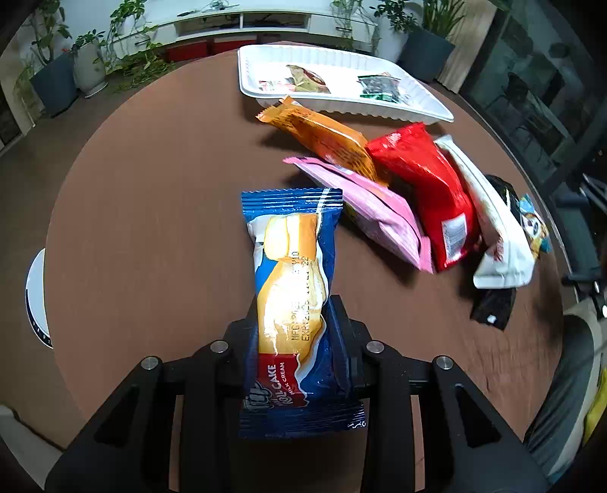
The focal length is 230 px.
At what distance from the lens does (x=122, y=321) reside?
5.33 inches

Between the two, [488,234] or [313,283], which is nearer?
[313,283]

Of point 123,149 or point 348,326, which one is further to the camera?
point 123,149

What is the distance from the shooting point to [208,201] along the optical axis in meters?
0.182

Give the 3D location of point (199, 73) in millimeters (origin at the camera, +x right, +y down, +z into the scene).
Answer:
(-152, -266, 268)

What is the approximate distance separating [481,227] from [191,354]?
26.3 cm

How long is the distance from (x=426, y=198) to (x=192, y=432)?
0.227 meters

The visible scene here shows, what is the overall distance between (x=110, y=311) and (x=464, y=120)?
2.108 feet

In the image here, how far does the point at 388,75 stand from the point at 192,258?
41.8 centimetres

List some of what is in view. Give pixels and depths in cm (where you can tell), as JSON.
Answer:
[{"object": "white tray", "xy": [417, 102], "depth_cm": 29.5}, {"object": "brown round table", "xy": [151, 189], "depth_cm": 17.7}, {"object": "blue roll cake packet", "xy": [292, 281], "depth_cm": 10.9}, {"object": "low TV shelf", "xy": [246, 22]}]

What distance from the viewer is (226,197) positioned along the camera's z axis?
0.610 ft

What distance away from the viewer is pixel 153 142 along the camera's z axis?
20.1 centimetres

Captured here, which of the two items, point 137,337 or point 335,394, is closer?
point 335,394

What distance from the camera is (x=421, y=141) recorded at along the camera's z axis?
0.198 meters

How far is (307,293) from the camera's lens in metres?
0.106

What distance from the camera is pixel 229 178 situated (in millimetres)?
194

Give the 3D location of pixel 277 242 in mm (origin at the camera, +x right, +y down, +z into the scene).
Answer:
(-11, -1, 120)

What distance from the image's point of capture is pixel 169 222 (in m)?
0.169
